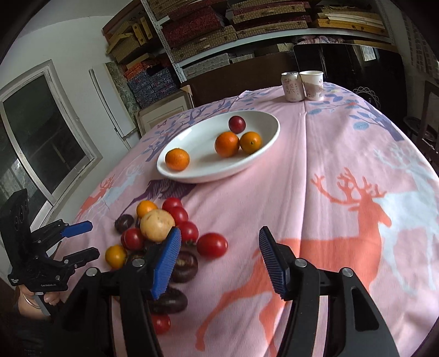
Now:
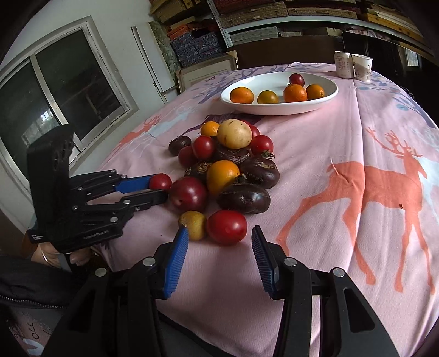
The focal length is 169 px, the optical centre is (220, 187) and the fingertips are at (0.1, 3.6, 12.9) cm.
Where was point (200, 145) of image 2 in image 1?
[130, 238]
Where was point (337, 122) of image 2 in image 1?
[277, 177]
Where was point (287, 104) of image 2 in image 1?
[220, 167]
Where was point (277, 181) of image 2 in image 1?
[197, 276]
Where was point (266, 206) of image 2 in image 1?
[184, 305]
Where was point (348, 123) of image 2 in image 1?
[289, 176]
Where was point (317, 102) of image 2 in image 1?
[251, 158]
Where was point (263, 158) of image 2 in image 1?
[183, 250]
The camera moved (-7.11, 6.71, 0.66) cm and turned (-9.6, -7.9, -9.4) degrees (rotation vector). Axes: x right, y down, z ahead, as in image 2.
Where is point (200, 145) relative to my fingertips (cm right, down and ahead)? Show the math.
Match in image 1: (130, 238)
Lens distortion: too large to triangulate
Depth ≈ 19.8 cm
Right of the camera = (x − centre x) × depth ÷ focal length = (200 − 220) × 19.8 ÷ 169 = -2.3 cm
Down from the camera = (y − centre y) × depth ÷ focal length = (145 − 187) × 19.8 ÷ 169 = -4.9 cm
From the fingertips = (right, down, depth) − fingertips = (-2.3, -4.9, 19.8) − (0.1, 3.6, 12.9) = (-2.4, -8.5, 6.9) cm
Between the fingers? no
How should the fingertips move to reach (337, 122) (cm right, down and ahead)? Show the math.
Match in image 1: (277, 177)
Lens distortion: too large to triangulate
Depth ≈ 20.6 cm
Right of the camera ≈ 18.5 cm
Down from the camera ≈ -10.2 cm
From the fingertips = (right, down, depth) − fingertips = (18.5, -10.2, 20.6) − (0.1, 3.6, 12.9) = (18.4, -13.8, 7.7) cm
Between the fingers? no
